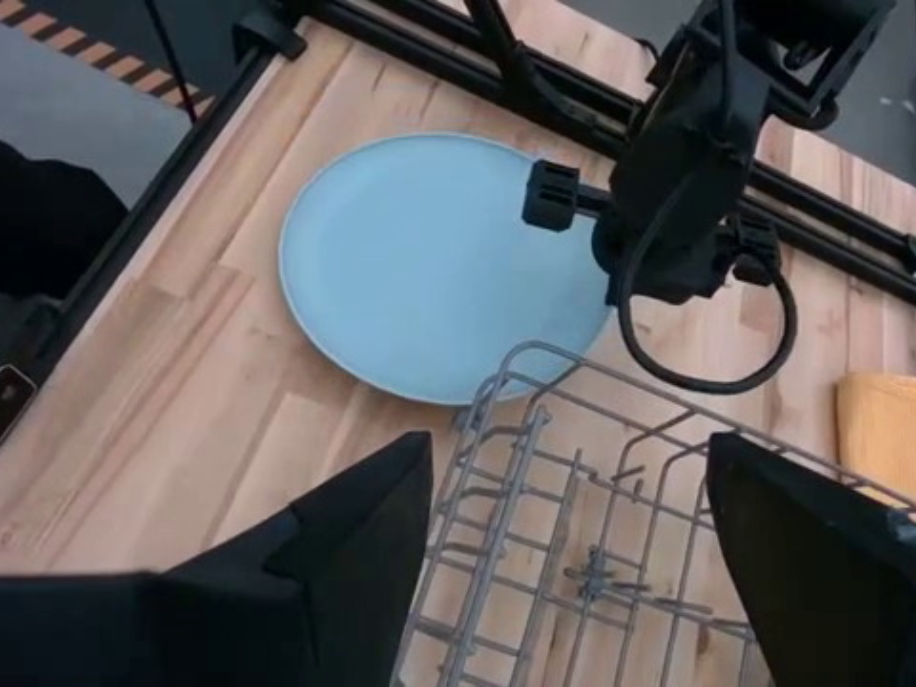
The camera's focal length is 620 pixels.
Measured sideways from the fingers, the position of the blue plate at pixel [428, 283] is 3.2in left.
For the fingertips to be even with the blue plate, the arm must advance 15.5in.
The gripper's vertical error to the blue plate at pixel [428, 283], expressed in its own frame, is 2.9in down.
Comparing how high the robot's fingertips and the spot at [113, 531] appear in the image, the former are higher.
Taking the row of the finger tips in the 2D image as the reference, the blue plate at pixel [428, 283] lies above it.
